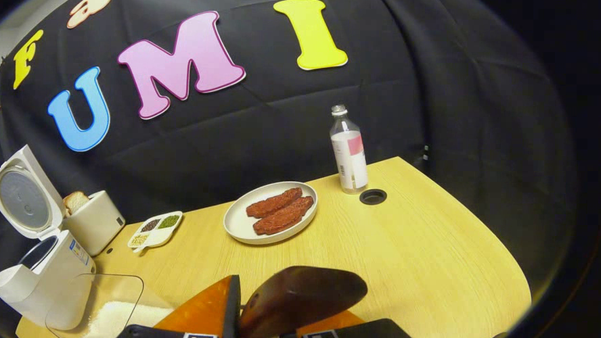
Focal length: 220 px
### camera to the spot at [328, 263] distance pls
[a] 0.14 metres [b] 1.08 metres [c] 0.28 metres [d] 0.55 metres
c

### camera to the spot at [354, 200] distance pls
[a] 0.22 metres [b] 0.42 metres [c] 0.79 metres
b

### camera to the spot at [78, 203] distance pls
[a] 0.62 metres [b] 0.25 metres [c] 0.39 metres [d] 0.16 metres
c

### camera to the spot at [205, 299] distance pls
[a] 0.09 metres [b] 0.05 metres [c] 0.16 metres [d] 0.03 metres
a

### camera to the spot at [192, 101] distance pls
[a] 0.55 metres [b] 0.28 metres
a

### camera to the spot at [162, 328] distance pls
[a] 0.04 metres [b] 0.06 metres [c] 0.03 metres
b

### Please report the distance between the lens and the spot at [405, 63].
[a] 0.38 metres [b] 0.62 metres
b

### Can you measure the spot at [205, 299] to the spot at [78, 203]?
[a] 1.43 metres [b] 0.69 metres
b

